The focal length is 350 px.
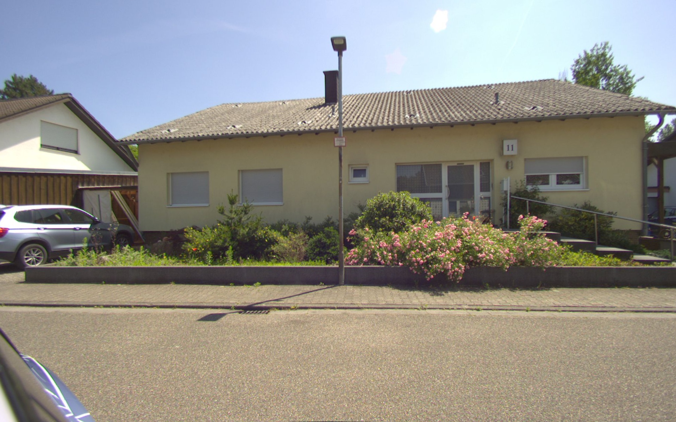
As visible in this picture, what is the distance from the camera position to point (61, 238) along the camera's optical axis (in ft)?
32.5

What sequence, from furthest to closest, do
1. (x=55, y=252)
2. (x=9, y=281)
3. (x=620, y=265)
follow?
(x=55, y=252), (x=9, y=281), (x=620, y=265)

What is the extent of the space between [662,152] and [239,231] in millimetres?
12843

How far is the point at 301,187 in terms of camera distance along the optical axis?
11694 millimetres

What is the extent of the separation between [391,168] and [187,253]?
6.51 m

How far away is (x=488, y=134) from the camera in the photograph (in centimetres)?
1062

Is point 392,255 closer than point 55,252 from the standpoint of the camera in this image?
Yes

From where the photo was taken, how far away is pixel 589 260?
23.6 ft

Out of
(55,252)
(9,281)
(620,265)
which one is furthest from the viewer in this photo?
(55,252)

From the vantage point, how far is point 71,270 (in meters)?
7.58

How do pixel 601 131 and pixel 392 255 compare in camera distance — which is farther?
pixel 601 131

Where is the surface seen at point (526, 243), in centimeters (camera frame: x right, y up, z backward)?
(382, -65, -691)

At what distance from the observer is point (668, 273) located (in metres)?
6.66

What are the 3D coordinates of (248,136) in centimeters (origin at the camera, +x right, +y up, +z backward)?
(-278, 234, -1162)

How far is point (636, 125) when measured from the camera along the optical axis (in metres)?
9.87

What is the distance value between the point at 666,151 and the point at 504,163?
16.5 feet

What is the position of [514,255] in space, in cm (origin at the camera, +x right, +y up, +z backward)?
(363, -88, -700)

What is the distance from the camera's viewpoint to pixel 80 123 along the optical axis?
1767 centimetres

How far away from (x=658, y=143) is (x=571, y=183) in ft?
10.6

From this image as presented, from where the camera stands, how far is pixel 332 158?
11.5m

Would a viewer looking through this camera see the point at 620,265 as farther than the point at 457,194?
No

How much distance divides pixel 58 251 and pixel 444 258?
1030 centimetres

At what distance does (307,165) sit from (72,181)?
951 cm
